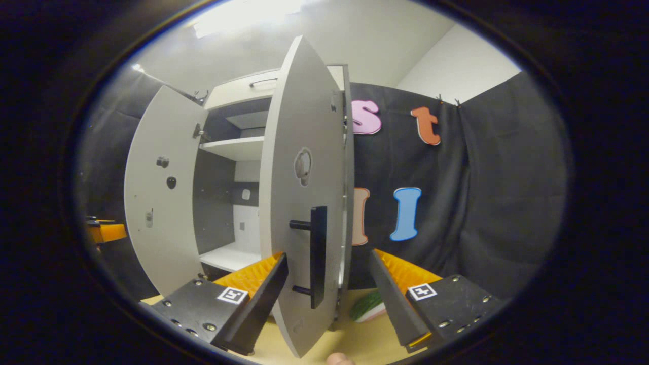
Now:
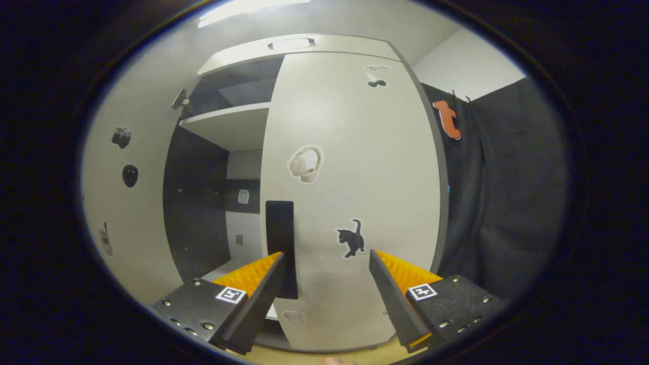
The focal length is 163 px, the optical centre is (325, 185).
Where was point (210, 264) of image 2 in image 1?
[219, 243]
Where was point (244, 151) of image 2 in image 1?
[247, 161]
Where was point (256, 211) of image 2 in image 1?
[255, 205]
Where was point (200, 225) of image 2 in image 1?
[214, 213]
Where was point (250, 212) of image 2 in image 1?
[251, 206]
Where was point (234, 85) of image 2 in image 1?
[235, 116]
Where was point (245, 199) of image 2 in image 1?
[247, 196]
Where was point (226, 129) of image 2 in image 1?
[231, 150]
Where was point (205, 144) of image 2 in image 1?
[218, 158]
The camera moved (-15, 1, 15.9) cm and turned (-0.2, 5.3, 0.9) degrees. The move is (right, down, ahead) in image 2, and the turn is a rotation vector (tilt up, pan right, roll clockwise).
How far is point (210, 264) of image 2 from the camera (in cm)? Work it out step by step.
Same point in image 1: (219, 243)
Lens distortion: too large to triangulate
Depth by eye ≈ 32.0 cm
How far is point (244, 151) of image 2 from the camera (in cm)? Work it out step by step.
Same point in image 1: (247, 161)
Lens distortion: too large to triangulate
Depth by eye ≈ 48.3 cm
